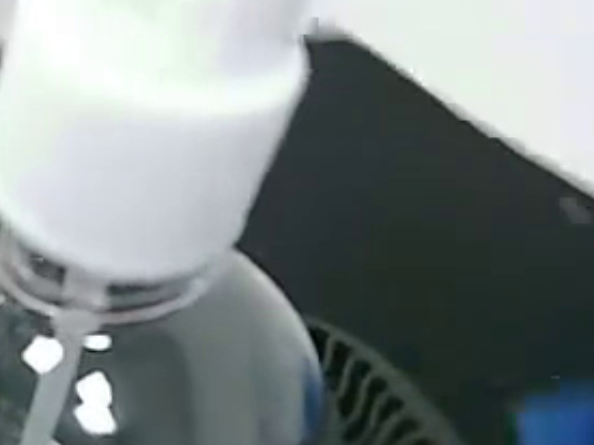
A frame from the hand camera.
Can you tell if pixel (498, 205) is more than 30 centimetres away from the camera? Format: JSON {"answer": true}
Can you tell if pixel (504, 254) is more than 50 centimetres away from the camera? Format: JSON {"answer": false}
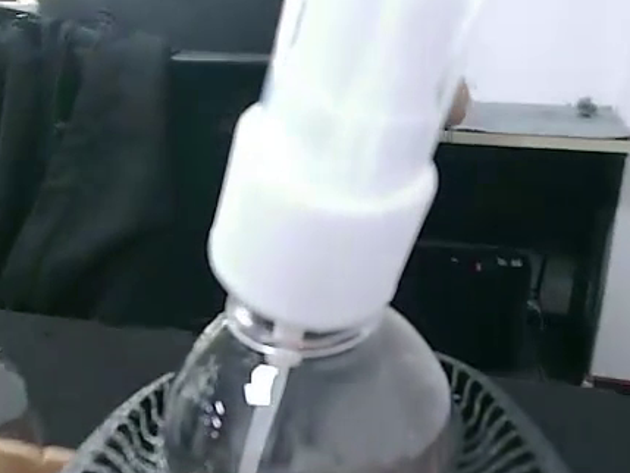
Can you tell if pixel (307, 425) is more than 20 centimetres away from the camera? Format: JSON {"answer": false}
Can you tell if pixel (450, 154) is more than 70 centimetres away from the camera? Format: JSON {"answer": true}
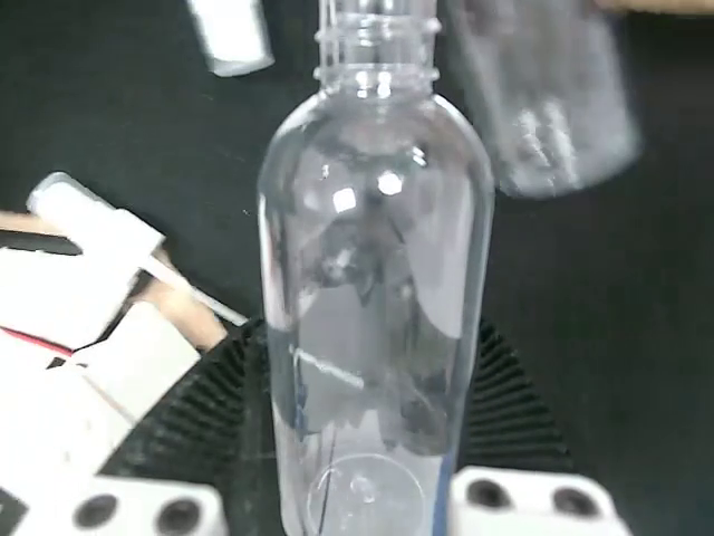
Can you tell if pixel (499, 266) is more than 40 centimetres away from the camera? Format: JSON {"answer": false}
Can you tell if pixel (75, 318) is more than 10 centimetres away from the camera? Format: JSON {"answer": true}
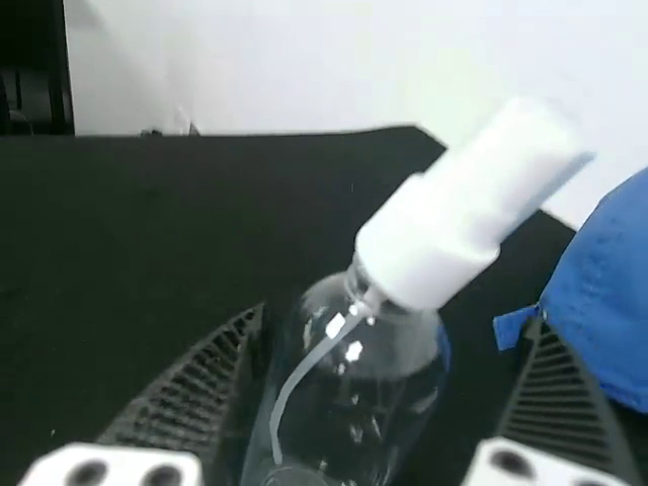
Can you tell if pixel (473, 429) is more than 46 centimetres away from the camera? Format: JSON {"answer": false}
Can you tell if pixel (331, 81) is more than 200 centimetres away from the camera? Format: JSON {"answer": false}
